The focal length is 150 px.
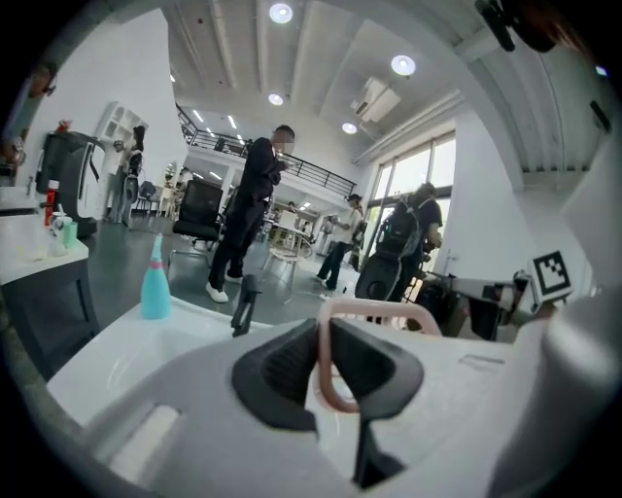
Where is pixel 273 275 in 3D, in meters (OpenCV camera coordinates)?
(-0.611, 0.418, 2.002)

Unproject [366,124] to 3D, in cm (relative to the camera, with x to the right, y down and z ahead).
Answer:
(168.2, -409.0, 397.2)

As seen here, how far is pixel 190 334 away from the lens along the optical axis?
245 mm

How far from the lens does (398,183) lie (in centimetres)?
385.3

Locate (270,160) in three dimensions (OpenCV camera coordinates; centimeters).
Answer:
(-38.5, -71.9, 109.1)

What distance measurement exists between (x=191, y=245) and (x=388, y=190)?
5.095 m

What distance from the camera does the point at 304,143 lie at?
16.547 feet

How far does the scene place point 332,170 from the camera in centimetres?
548.1

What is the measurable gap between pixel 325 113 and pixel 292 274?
5.962 m

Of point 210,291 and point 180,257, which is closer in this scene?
point 210,291

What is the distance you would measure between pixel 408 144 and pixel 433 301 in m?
4.240

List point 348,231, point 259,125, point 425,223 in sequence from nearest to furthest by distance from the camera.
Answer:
point 425,223
point 348,231
point 259,125

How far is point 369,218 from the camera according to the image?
4.872 metres

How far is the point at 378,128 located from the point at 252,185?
17.504ft

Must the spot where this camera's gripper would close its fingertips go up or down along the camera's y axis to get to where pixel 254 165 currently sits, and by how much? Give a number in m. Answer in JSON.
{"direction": "up", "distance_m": 0.714}

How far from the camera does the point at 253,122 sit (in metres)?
4.722

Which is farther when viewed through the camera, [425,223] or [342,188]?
[342,188]

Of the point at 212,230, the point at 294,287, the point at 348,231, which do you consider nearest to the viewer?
the point at 212,230

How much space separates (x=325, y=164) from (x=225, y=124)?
5.000 metres

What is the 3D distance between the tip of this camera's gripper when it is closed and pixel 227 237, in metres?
1.246

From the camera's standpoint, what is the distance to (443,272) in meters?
1.889

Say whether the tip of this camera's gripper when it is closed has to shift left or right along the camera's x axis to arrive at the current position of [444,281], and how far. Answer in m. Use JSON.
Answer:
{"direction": "right", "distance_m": 1.427}

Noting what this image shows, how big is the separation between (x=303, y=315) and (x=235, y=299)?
0.641 meters

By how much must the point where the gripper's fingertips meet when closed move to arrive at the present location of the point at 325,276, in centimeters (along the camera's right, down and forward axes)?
(13.1, 46.4, 233.5)

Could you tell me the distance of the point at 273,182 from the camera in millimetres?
1265

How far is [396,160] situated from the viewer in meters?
4.090
